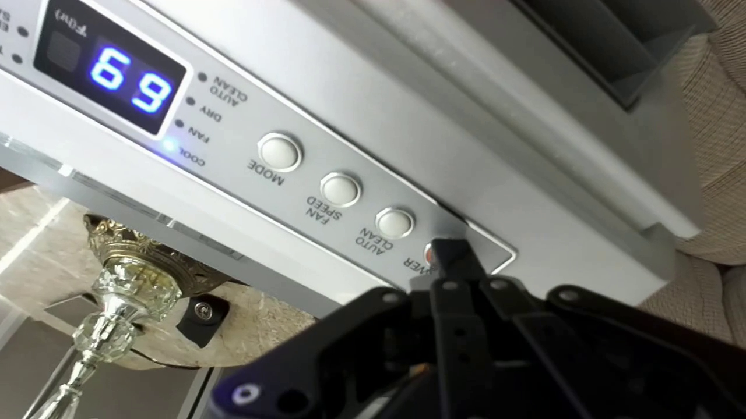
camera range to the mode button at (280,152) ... 156 millimeters
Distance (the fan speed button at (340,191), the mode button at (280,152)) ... 27 millimeters
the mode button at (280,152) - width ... 16 millimeters
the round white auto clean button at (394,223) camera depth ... 173 millimeters
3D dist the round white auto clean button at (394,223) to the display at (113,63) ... 113 millimeters
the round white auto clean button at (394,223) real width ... 16 millimeters
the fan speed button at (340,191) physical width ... 16 millimeters
